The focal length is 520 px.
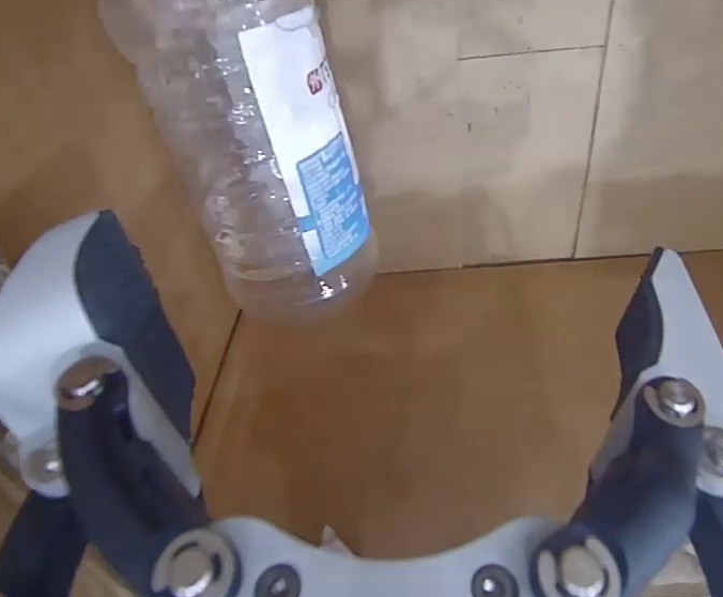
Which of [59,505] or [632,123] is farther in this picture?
[632,123]

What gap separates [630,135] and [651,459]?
205 millimetres

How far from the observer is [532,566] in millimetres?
63

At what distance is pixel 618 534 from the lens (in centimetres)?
6.8

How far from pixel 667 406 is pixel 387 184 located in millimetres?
189

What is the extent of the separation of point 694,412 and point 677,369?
0.040ft

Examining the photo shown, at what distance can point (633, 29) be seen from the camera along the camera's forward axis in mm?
201

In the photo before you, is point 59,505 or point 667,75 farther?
point 667,75

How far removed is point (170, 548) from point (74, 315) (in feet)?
0.152

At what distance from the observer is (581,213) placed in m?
0.260

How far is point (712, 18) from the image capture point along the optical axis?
0.638ft

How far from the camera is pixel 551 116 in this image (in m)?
0.229

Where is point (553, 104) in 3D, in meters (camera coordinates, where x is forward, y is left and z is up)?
(0.225, -0.090, 0.090)

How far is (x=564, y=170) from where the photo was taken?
0.246 meters

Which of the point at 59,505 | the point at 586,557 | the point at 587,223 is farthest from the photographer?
the point at 587,223

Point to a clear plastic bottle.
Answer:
(242,86)

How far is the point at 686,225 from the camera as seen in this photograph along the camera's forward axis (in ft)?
0.853

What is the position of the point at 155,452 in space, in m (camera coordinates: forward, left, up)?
(0.085, 0.032, -0.024)
